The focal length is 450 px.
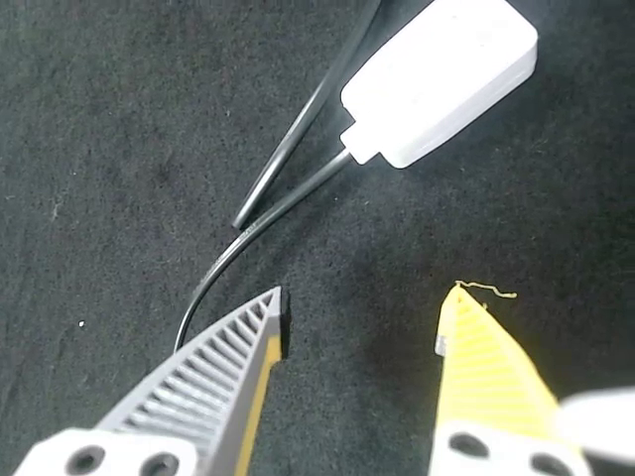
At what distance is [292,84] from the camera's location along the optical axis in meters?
0.161

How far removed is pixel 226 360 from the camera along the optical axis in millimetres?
96

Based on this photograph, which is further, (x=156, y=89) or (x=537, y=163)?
(x=156, y=89)

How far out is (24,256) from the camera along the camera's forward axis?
0.203 m

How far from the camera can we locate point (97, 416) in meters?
0.175

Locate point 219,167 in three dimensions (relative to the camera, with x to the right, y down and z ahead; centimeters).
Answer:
(-3.6, -2.7, 16.9)

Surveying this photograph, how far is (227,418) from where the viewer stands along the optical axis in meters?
0.081

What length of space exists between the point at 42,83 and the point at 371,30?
0.162 m

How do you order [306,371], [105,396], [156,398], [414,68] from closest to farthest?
[156,398], [414,68], [306,371], [105,396]

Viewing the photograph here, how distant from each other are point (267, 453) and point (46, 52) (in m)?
0.210

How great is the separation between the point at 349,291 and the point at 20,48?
21.3 centimetres

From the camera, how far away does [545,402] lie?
85 mm

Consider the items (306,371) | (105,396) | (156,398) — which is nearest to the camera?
(156,398)

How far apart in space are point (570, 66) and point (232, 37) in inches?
4.65

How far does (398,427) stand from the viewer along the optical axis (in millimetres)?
133

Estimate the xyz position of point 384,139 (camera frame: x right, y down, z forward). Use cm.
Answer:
(2.0, -2.9, 12.9)

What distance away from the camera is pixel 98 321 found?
0.181 metres

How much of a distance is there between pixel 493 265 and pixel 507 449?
2.53 inches

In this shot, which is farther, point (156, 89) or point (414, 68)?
point (156, 89)

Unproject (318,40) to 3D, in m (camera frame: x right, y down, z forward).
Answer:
(0.001, -0.070, 0.159)

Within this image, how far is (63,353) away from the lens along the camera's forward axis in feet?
0.610

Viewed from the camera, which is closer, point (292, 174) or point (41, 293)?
point (292, 174)

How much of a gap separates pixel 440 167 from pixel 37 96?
194 mm
